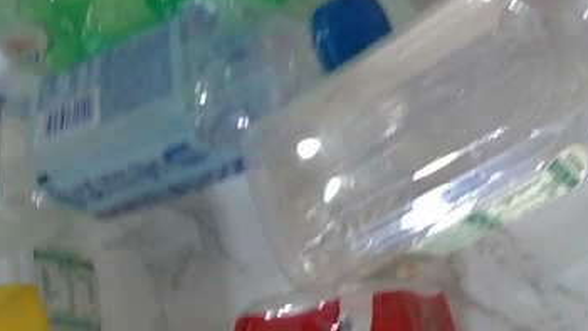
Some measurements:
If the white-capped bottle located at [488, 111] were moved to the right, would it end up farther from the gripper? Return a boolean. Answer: True
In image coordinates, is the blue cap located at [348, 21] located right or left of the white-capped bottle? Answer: left
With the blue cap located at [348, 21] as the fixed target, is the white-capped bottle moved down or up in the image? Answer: up
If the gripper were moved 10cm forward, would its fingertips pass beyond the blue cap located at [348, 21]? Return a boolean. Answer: False
